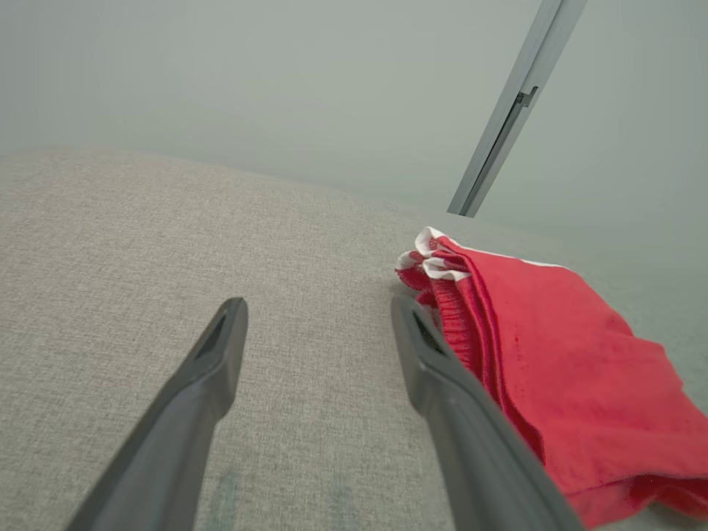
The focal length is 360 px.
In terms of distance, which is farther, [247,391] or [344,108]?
[344,108]

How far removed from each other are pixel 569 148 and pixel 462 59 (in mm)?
275

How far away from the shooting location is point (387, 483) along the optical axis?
0.159m

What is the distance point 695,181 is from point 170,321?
97.3 cm

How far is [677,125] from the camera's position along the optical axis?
68.2cm

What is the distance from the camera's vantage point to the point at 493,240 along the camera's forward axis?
0.394 m

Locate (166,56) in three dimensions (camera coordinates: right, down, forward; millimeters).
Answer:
(-305, -341, 573)

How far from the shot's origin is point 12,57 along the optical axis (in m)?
0.550

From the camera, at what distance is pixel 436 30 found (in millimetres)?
585

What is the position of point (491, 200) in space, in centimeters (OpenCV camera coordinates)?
(28.1, -13.4, 77.1)

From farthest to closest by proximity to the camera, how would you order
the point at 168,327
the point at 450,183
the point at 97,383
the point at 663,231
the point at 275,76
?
the point at 663,231 > the point at 450,183 > the point at 275,76 > the point at 168,327 > the point at 97,383

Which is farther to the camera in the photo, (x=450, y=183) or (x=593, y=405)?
(x=450, y=183)

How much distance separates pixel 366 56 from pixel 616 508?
633 mm

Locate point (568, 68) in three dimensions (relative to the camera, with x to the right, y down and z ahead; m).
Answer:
(0.358, -0.330, 0.631)

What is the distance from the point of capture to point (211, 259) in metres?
0.248

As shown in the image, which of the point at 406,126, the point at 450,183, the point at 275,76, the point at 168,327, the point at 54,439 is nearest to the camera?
the point at 54,439

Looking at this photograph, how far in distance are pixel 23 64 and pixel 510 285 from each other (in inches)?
31.98

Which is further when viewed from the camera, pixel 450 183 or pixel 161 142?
pixel 450 183

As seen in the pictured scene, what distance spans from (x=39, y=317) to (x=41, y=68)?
2.093ft

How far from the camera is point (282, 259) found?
268 mm

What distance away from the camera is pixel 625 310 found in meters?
0.337

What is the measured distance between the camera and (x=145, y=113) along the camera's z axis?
0.618 metres

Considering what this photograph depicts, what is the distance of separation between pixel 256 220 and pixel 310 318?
0.125 m
